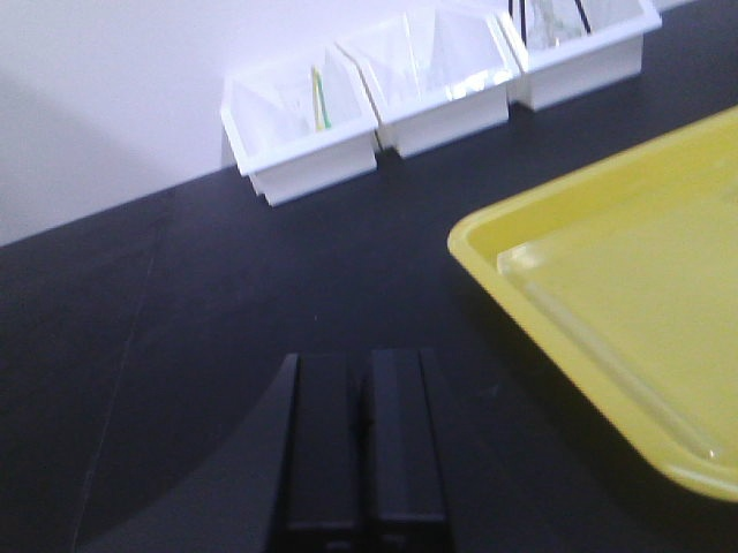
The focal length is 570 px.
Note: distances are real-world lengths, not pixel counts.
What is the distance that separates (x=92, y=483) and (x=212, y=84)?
1.829 feet

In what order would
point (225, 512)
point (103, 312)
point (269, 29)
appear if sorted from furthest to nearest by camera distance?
point (269, 29) → point (103, 312) → point (225, 512)

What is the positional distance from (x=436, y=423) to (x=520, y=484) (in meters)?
0.201

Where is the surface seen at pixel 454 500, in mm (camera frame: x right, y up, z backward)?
(13, -32, -75)

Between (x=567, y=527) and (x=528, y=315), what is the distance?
10.9 centimetres

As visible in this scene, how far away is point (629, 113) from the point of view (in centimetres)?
56.8

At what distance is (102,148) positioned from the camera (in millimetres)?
780

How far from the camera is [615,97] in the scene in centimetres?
61.1

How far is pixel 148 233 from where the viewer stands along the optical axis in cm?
68.9

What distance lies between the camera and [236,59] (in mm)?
760

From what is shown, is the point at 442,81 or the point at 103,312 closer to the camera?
the point at 103,312

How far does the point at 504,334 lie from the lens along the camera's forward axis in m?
0.351

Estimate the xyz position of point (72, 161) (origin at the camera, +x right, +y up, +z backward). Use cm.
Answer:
(-39.0, 12.7, -78.1)

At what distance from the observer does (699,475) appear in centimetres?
21.5

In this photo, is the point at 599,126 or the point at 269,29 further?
the point at 269,29

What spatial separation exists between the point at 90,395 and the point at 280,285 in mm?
168

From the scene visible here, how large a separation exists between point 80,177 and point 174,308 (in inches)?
15.32

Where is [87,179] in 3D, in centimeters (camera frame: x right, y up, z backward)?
(-37.6, 10.5, -79.5)

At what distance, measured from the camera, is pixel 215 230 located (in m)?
0.634

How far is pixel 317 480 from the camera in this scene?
0.271ft

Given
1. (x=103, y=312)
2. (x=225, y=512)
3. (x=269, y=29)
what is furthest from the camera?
(x=269, y=29)

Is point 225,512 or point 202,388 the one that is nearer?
point 225,512

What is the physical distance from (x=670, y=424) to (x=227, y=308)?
337 millimetres
